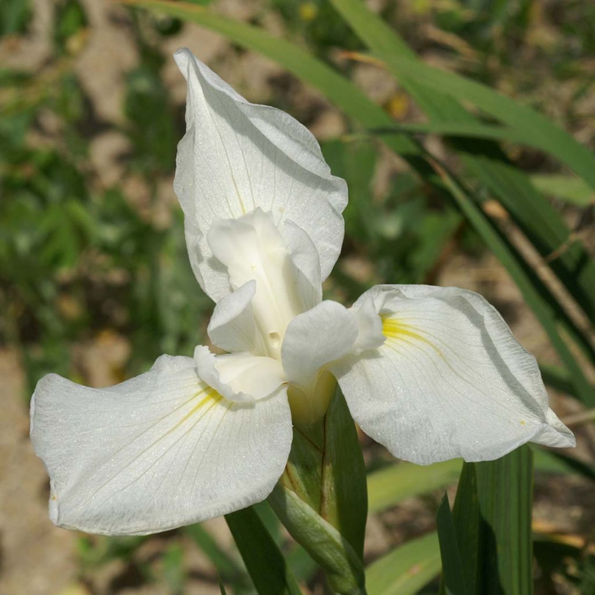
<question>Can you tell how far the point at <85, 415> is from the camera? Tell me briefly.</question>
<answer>It's roughly 0.222 meters from the lens.</answer>
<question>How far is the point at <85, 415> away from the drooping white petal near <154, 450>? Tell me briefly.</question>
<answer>About 0.016 meters apart.</answer>
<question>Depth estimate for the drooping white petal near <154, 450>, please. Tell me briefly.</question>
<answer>Estimated at 0.217 meters.</answer>
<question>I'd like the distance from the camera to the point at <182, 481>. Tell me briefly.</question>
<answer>Depth: 0.212 meters.</answer>
